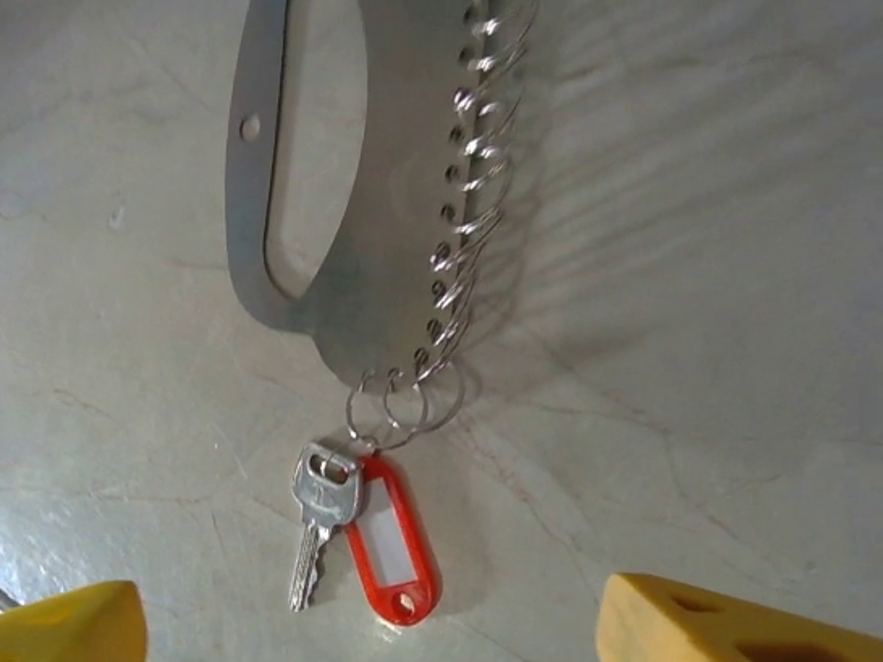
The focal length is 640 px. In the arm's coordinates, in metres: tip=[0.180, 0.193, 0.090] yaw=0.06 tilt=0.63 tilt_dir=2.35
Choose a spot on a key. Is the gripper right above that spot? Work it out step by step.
Key: at (325, 484)
Spot straight below the gripper: (504, 508)
Gap right in the picture: about -0.053 m
Gap up in the picture: about 0.003 m
Picture right, in the arm's axes = (cos(yaw), sin(yaw)) = (cos(0.06), sin(0.06)) = (0.998, 0.060)
Picture up, in the arm's axes = (-sin(yaw), cos(yaw)) = (-0.060, 0.998)
Move = gap right * picture right + gap up * picture up = -0.053 * (0.998, 0.060) + 0.003 * (-0.060, 0.998) = (-0.053, 0.000) m
Goal = tip + move = (0.180, 0.193) + (-0.053, 0.000) = (0.127, 0.193) m
Length of the move = sqrt((-0.053)^2 + 0.000^2) = 0.053 m
Lined up (within 0.02 m)? 0.053 >= 0.02, so no
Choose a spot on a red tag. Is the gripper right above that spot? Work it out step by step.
Red tag: at (387, 543)
Spot straight below the gripper: (504, 508)
Gap right in the picture: about -0.034 m
Gap up in the picture: about -0.013 m
Picture right, in the arm's axes = (cos(yaw), sin(yaw)) = (cos(0.06), sin(0.06)) = (0.998, 0.060)
Picture up, in the arm's axes = (-sin(yaw), cos(yaw)) = (-0.060, 0.998)
Move = gap right * picture right + gap up * picture up = -0.034 * (0.998, 0.060) + (-0.013) * (-0.060, 0.998) = (-0.033, -0.015) m
Goal = tip + move = (0.180, 0.193) + (-0.033, -0.015) = (0.147, 0.178) m
Length of the move = sqrt((-0.033)^2 + (-0.015)^2) = 0.036 m
Lined up (within 0.02 m)? 0.036 >= 0.02, so no
